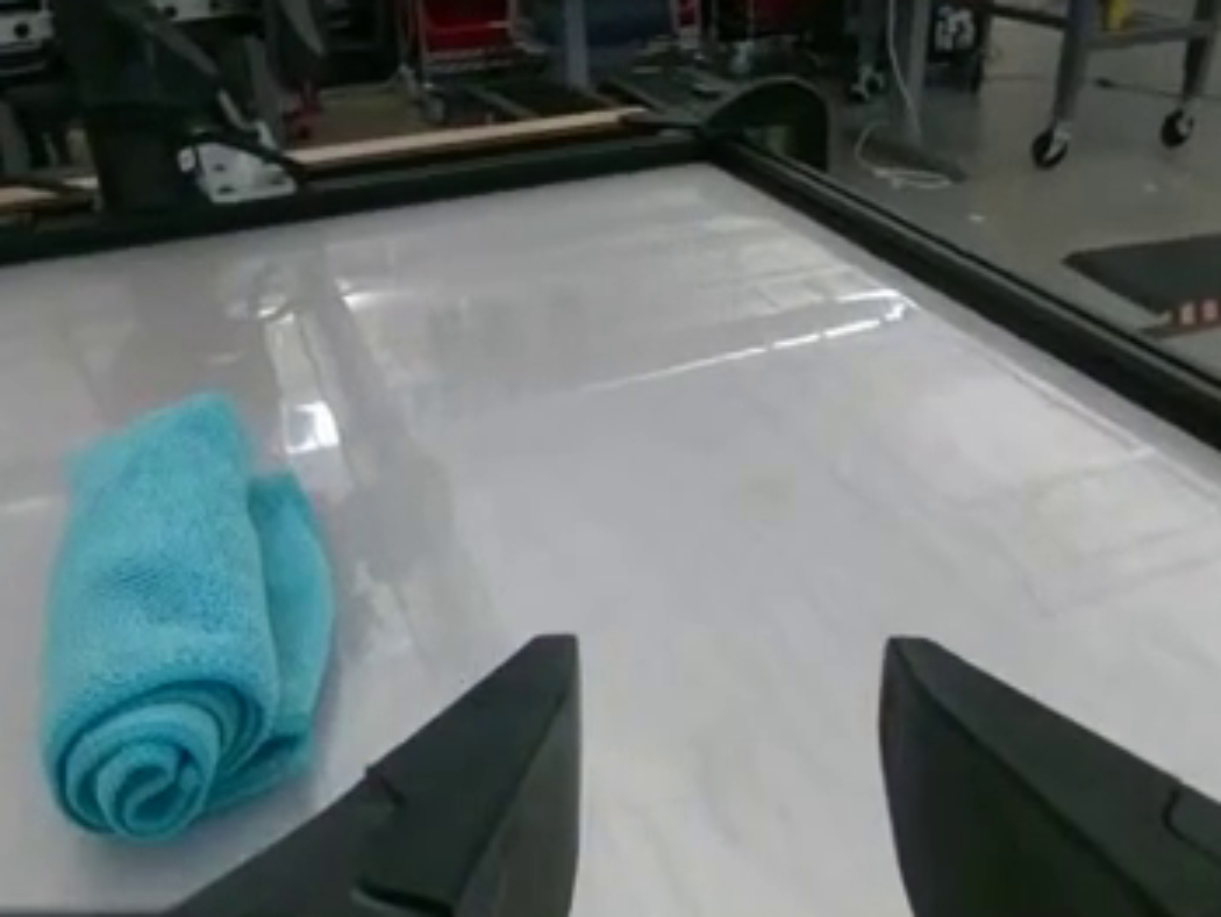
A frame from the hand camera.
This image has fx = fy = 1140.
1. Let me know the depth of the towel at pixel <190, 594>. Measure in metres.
The camera is 0.284 metres from the towel at pixel <190, 594>.
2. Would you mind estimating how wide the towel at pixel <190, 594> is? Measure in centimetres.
Somewhere near 7.6 centimetres.
